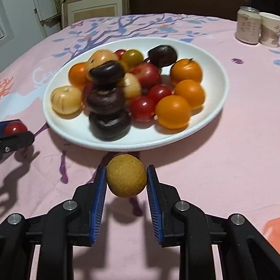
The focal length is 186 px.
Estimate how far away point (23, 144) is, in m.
0.178
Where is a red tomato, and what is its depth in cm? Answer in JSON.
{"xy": [15, 127], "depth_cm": 18.4}
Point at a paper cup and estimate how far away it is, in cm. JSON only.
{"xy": [271, 30], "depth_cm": 31.3}
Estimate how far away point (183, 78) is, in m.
0.225
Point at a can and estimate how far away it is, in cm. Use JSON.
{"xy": [248, 25], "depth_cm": 33.1}
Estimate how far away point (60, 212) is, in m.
0.071
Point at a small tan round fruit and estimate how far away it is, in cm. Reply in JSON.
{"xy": [126, 175], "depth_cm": 11.0}
